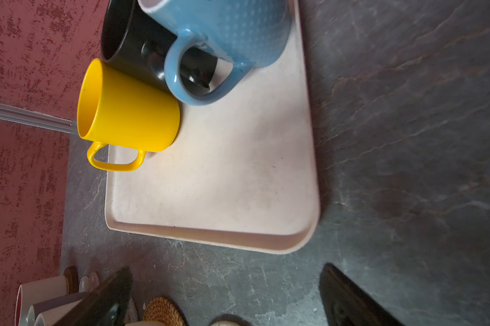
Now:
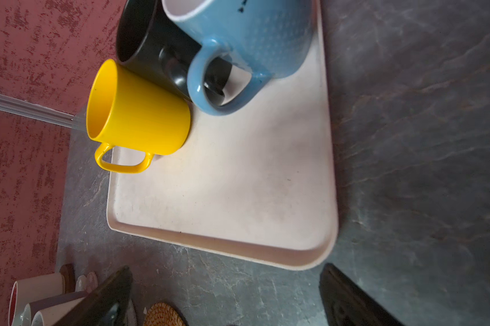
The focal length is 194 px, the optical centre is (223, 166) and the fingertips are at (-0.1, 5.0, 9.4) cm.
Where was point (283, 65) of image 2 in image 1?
[262, 53]
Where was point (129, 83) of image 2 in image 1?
[115, 81]
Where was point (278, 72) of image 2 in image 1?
[259, 60]
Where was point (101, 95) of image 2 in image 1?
[89, 95]
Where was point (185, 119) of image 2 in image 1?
[174, 114]
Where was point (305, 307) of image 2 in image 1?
[293, 290]
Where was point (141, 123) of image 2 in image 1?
[129, 120]
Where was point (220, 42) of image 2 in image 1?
[193, 31]
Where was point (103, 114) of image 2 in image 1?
[91, 112]
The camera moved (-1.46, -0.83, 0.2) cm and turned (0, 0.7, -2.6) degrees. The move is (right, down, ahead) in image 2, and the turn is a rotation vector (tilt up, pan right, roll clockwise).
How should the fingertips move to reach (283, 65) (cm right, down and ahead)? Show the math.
Match in image 1: (262, 53)
Lens distortion: small
With the camera's turn undone = (262, 53) rotated by (0, -0.7, 2.6) degrees = (265, 55)
Parallax in x = 265 - 283 = -18 px
Pixels from centre = 265 - 223 = 42 px
Depth = (focal length * move right - pixels from centre * move ahead) / parallax = (194 * (-1.46) - 42 * 0.2) / (-18) = (-283.24 - 8.4) / (-18) = -291.64 / (-18) = 16.2 cm
Right of the camera: about 5.0 cm
Down from the camera: about -8.0 cm
From the fingertips = (right, down, depth) - fingertips = (5.0, -8.0, 16.2) - (-0.1, 5.0, 9.4) = (5.1, -13.0, 6.8) cm
Is that point where the fingertips would close? no
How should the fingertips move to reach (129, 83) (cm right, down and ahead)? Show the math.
Match in image 1: (115, 81)
Lens distortion: small, but non-square pixels can throw off triangulation
Depth: about 18.6 cm
Right of the camera: about -9.0 cm
Down from the camera: about -7.5 cm
From the fingertips = (right, down, depth) - fingertips = (-9.0, -7.5, 18.6) - (-0.1, 5.0, 9.4) = (-8.9, -12.5, 9.2) cm
Is that point where the fingertips would close? no
